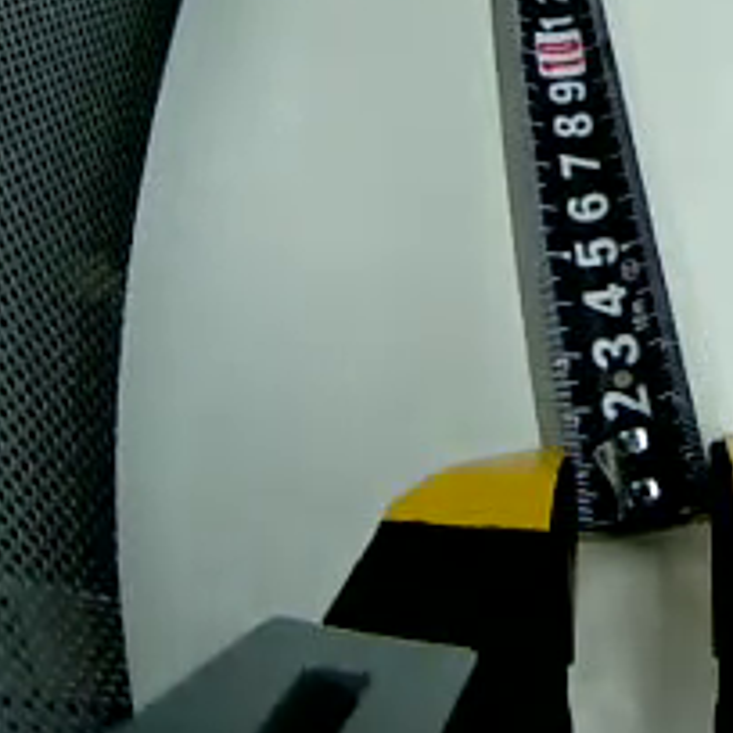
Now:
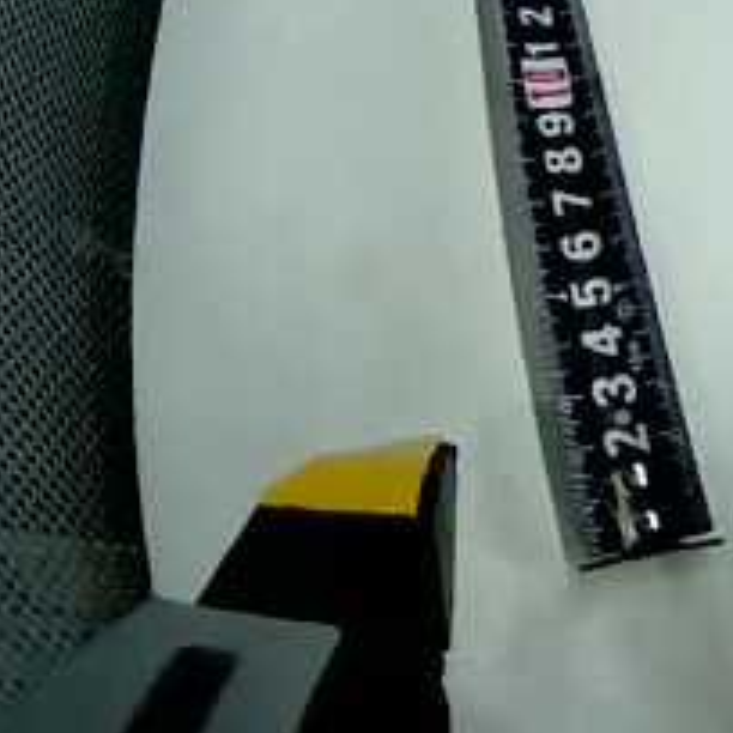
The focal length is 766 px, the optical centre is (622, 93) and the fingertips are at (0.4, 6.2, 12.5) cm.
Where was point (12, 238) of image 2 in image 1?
[13, 272]
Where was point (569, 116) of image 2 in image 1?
[591, 148]
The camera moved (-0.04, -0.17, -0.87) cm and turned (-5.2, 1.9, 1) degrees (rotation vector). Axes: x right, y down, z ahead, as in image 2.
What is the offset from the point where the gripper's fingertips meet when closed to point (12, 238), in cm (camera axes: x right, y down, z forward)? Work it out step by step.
In image 1: (13, 272)
Lens distortion: too large to triangulate
Depth: about 15.2 cm
Right of the camera: about -16.1 cm
Down from the camera: about 3.8 cm
From the fingertips = (right, down, depth) - fingertips = (-16.1, 3.8, 15.2) - (0.4, 6.2, 12.5) = (-16.5, -2.4, 2.7) cm
Would closing now pinch that exact spot? no
